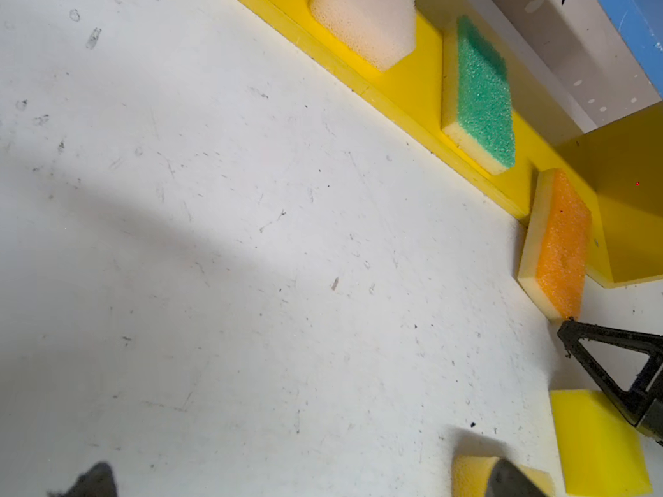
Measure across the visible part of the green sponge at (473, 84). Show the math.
True size ≈ 12.8 cm
Edge pixels: (467, 17), (481, 167)
Apparent size = √((481 − 467)² + (167 − 17)²) = 151 px
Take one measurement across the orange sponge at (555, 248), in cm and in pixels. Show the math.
True size ≈ 13.4 cm
Edge pixels: (545, 316), (566, 174)
Apparent size = √((566 − 545)² + (316 − 174)²) = 144 px
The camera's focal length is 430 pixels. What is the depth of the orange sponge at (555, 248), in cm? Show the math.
Distance from the camera = focal length × true size / apparent size = 430 × 13.4 / 144 = 40.0 cm
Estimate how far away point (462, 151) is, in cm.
34.0
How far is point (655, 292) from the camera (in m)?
0.618
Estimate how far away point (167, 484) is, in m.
0.157
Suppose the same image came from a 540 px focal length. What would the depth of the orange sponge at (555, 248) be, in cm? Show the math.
Distance from the camera = focal length × true size / apparent size = 540 × 13.4 / 144 = 50.2 cm
